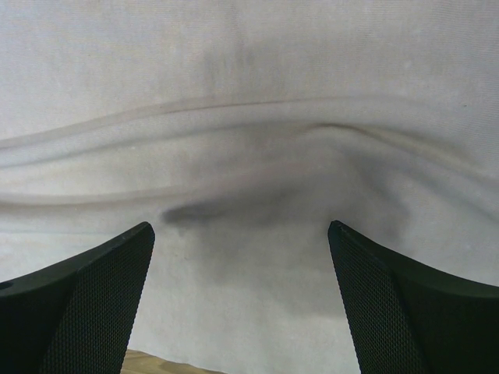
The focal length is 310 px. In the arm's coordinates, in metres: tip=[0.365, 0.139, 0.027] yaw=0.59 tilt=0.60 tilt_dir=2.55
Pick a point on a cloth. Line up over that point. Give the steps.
Cloth: at (236, 125)
Going straight down, the gripper lands at: (246, 218)
Error right in the picture ≈ -0.002 m
Error up in the picture ≈ 0.049 m
Picture right, in the arm's axes = (cos(yaw), sin(yaw)) = (cos(0.59), sin(0.59)) = (0.831, 0.556)
Picture up, in the arm's axes = (-sin(yaw), cos(yaw)) = (-0.556, 0.831)
Move = error right * picture right + error up * picture up = -0.002 * (0.831, 0.556) + 0.049 * (-0.556, 0.831) = (-0.029, 0.040) m
Target = tip + move = (0.365, 0.139) + (-0.029, 0.040) = (0.336, 0.179) m
Length of the move = sqrt((-0.029)^2 + 0.040^2) = 0.049 m
Lined up before the move (within 0.02 m)? 0.049 >= 0.02, so no
